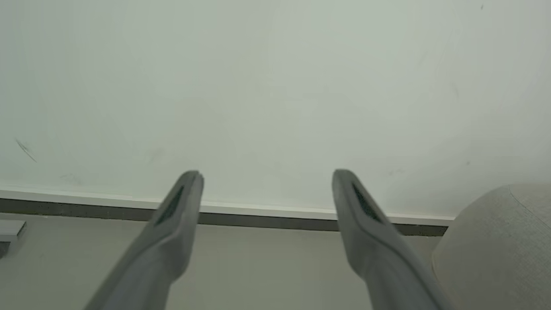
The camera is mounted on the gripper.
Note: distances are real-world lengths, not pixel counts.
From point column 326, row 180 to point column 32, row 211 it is 68.7 cm.
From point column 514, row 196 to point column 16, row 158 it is 96.2 cm.
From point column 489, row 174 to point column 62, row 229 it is 105.1 cm.
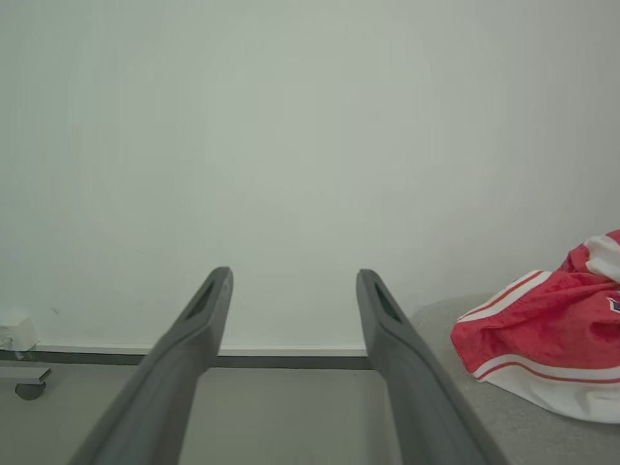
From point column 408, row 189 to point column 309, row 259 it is 25.2 cm.
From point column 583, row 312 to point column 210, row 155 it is 61.9 cm.
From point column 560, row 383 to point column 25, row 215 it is 102.9 cm.
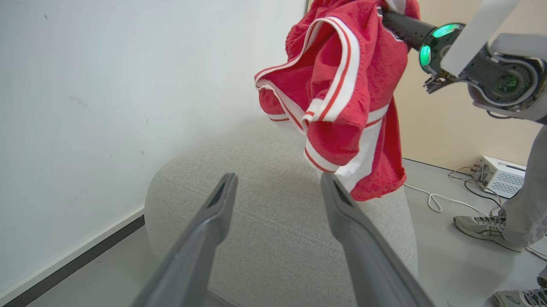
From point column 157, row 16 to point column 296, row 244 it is 65.8 cm.
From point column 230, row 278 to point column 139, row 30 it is 61.7 cm.
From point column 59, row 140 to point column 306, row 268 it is 56.0 cm.
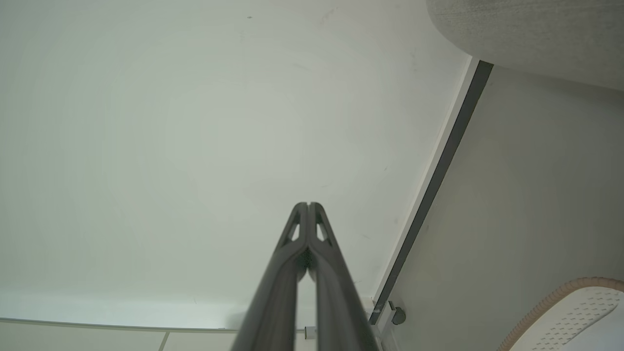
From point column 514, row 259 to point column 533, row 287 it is 6.6 cm.
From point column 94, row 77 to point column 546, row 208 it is 99.3 cm.
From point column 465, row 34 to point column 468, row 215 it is 50.5 cm.
